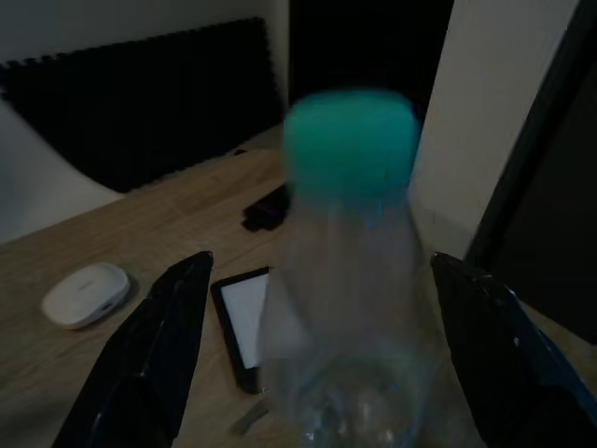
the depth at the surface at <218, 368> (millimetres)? 277
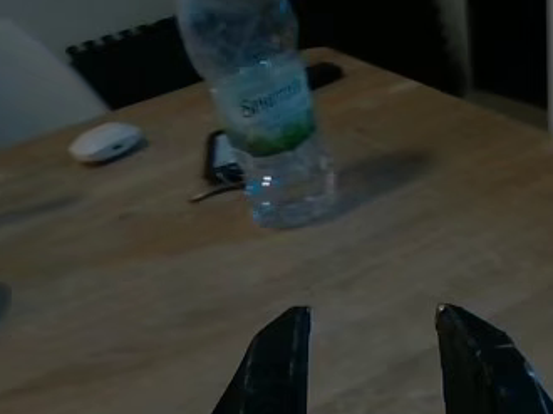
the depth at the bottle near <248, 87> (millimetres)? 416
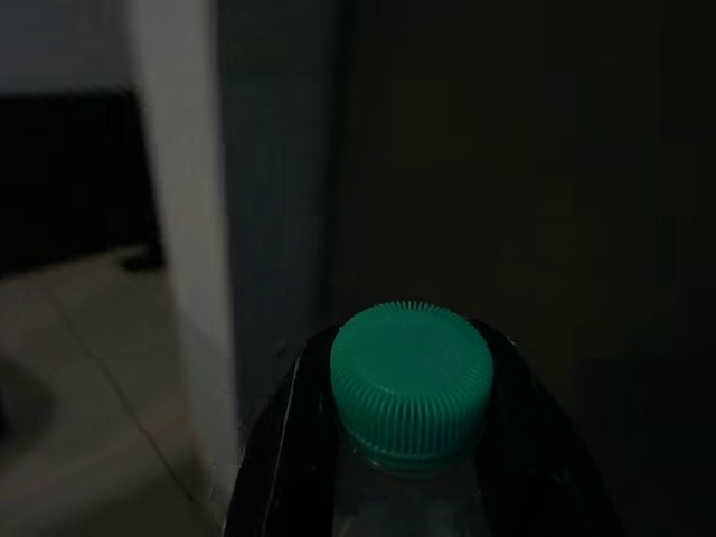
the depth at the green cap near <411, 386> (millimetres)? 70
